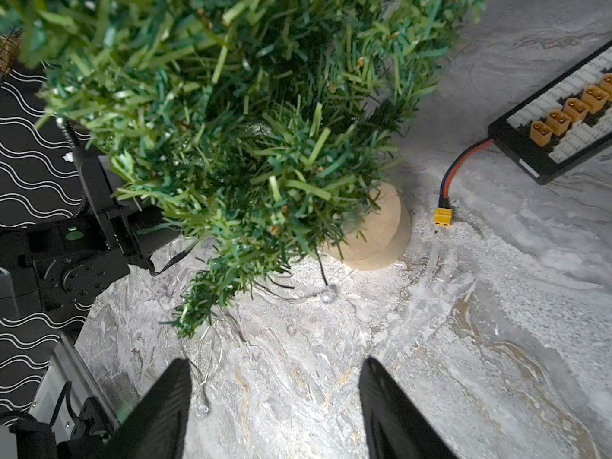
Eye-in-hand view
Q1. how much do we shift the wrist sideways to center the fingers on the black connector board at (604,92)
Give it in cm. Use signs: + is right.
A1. 26.1

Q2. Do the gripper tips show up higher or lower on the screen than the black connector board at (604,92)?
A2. lower

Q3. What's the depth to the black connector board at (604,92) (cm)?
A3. 23.5

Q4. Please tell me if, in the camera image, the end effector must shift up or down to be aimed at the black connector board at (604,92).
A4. up

